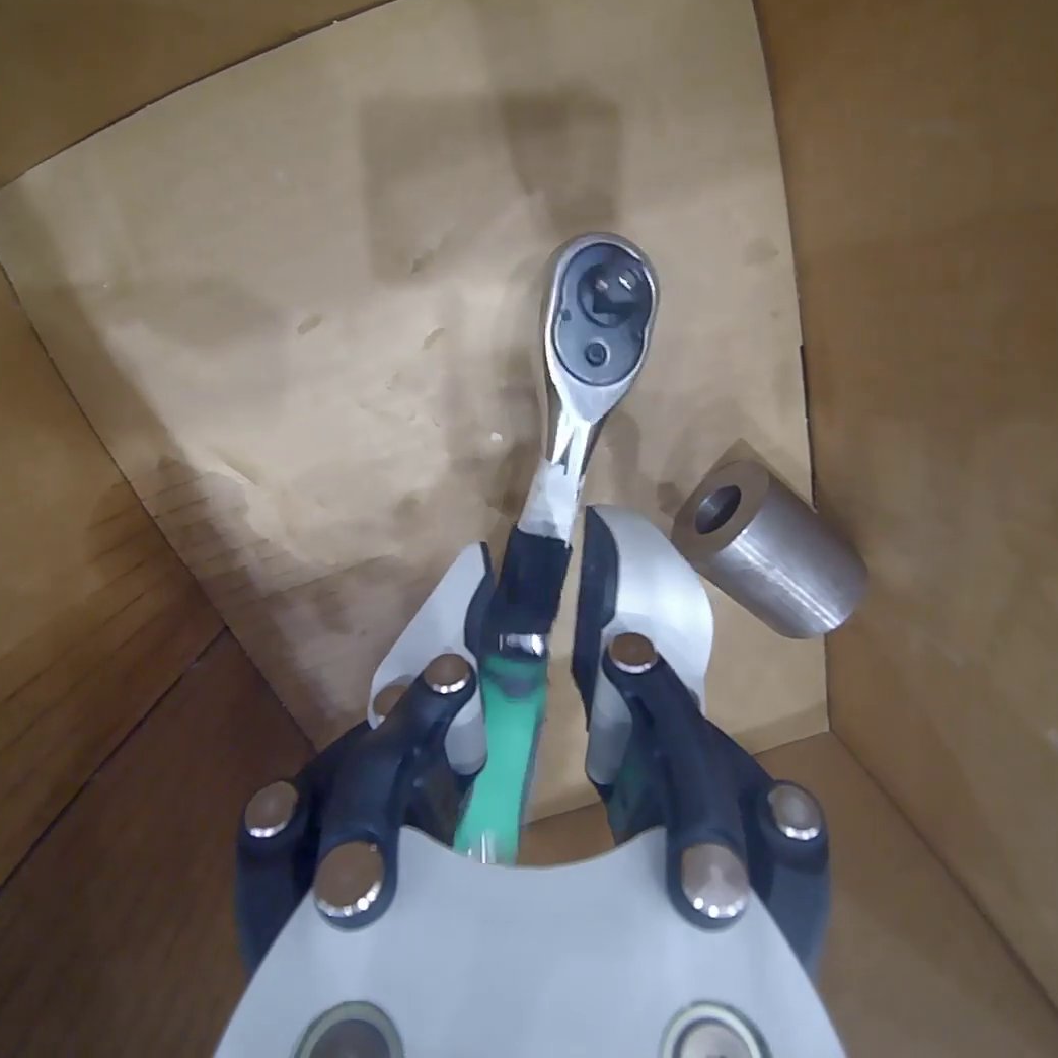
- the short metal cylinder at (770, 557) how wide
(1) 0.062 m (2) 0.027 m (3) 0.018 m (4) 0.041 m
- (4) 0.041 m
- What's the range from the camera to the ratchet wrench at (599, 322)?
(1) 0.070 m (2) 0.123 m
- (2) 0.123 m
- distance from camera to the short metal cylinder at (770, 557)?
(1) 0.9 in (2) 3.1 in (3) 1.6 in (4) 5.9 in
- (4) 5.9 in
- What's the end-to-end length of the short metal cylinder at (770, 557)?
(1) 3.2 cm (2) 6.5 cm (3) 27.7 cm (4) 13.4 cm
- (2) 6.5 cm
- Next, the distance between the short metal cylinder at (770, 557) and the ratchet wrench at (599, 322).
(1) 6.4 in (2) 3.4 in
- (2) 3.4 in
